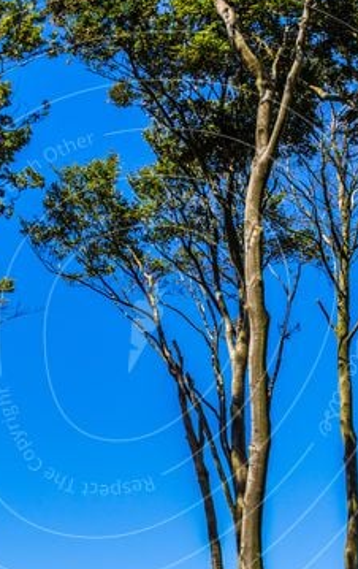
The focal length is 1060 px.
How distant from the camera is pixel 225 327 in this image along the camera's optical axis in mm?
19866

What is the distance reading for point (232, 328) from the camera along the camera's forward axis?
19742 millimetres

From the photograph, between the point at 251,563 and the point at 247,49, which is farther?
the point at 247,49

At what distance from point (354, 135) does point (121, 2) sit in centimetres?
492

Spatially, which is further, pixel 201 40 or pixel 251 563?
pixel 201 40

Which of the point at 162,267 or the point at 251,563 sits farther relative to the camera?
the point at 162,267

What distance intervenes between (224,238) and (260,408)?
9447 mm

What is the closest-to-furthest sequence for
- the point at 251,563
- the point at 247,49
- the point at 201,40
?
the point at 251,563
the point at 247,49
the point at 201,40

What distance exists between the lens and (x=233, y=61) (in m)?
19.7

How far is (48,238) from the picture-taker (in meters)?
22.8

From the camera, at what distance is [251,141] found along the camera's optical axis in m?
20.0

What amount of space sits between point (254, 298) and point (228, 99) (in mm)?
9010

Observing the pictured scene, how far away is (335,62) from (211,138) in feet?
9.71

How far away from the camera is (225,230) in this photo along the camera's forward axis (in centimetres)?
1998

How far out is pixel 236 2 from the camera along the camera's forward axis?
695 inches

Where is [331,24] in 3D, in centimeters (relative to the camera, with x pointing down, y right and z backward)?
(-417, 246, -1765)

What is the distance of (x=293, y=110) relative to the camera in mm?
19803

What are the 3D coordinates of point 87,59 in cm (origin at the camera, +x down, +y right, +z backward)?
(-418, -171, -2020)

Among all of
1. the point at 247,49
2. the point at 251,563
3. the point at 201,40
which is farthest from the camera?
the point at 201,40

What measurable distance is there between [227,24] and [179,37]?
5.73 metres

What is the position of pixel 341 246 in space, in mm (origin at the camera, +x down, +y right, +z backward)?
(-705, 3074, -20404)

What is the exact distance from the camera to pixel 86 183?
2269 centimetres

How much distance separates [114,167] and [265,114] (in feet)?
32.0
